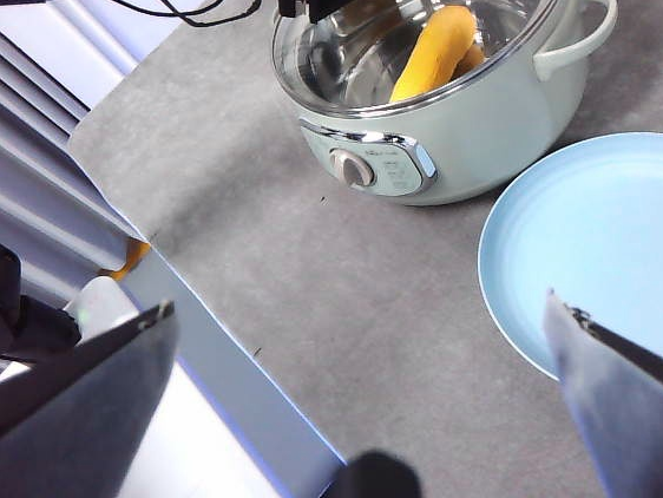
Which ways, and how much each, should the gripper shift so its fingertips land on the lid at x=340, y=64? left: 1 in, up: 1 in and forward: 15 in
Could you work out how far sideways the hand must move to line up with the plate at x=618, y=221? right: 7 in
What is the forward (approach-axis) distance from the jaw tips to the plate at x=618, y=221? 10 in
Give the distance from the end effector fingertips to the round knob at x=353, y=170. 11 in
